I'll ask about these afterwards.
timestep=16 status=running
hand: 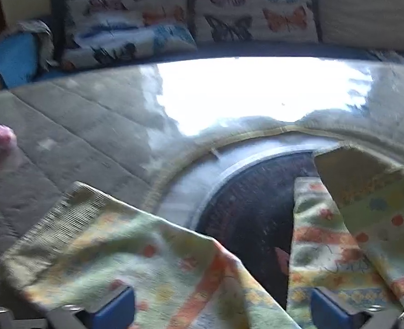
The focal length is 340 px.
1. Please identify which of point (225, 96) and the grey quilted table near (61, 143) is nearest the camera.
the grey quilted table near (61, 143)
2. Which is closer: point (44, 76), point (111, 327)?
point (111, 327)
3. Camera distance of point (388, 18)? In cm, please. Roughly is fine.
~148 cm
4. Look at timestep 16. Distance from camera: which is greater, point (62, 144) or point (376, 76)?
point (376, 76)
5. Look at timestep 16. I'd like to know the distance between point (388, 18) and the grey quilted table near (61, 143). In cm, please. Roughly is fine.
~178 cm
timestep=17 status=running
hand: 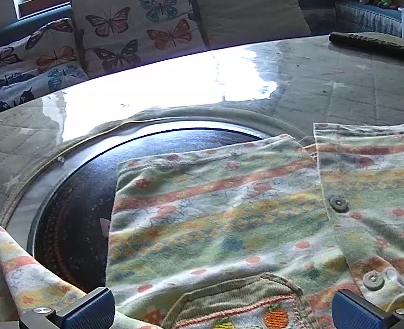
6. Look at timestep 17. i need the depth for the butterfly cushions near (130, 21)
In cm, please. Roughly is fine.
~156 cm
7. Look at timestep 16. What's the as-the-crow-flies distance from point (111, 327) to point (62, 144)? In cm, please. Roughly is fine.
~26 cm
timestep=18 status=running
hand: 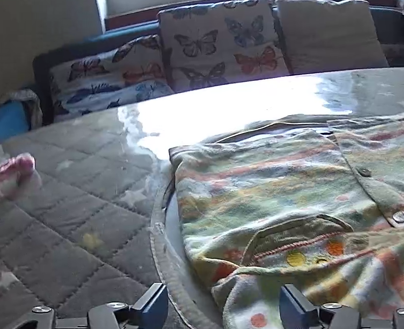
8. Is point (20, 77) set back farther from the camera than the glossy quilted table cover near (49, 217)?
yes
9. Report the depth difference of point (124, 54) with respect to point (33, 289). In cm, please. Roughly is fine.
~144 cm
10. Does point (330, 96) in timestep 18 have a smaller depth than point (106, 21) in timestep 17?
yes
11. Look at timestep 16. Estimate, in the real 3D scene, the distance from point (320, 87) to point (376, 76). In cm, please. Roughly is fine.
~11 cm
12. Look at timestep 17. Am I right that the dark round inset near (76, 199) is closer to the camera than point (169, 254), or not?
no
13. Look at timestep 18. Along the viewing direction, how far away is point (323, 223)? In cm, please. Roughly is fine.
~22 cm
